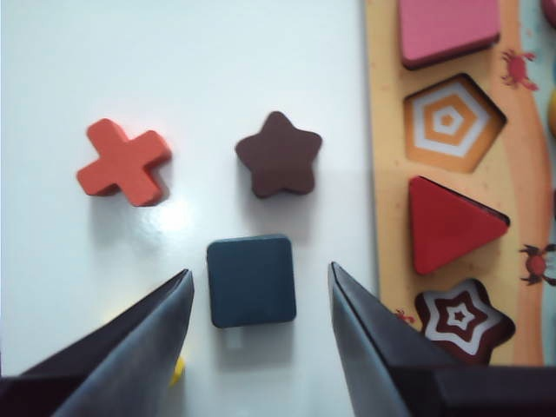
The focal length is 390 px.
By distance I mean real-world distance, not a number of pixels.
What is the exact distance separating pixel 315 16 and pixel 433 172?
0.08m

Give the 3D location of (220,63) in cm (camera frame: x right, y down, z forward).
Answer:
(-2.7, -6.1, 16.8)

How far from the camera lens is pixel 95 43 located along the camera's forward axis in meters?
0.17

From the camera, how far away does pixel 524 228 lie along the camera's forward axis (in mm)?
147

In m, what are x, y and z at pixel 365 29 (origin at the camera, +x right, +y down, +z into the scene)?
(0.034, -0.074, 0.165)

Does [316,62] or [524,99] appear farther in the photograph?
[316,62]

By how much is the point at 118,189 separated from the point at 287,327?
90mm

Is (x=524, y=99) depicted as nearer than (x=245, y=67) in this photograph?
Yes

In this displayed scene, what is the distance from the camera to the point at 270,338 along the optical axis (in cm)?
16.8

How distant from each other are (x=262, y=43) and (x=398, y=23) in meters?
0.06

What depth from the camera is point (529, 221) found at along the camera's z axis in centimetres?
14.7

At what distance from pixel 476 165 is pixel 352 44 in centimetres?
7.0

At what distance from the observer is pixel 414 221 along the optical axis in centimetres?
15.3

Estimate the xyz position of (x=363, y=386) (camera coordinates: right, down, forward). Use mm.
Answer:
(16, 36, 80)

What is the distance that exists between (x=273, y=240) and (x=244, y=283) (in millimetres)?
20

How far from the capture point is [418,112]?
159mm

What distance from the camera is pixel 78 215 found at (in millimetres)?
167

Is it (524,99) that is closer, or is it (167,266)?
(524,99)

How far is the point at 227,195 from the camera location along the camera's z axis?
6.65 inches

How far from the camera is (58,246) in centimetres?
16.7

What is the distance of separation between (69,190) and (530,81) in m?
0.19
